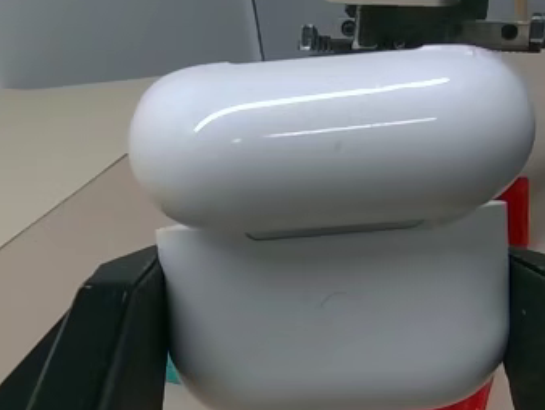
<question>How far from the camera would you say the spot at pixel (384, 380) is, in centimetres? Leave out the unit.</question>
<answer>9</answer>
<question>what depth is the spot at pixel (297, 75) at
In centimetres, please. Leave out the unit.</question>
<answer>8</answer>
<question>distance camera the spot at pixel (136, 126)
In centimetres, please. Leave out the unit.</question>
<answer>8</answer>
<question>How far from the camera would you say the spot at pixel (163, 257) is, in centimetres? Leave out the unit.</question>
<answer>9</answer>
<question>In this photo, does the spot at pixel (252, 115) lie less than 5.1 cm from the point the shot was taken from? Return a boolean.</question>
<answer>false</answer>
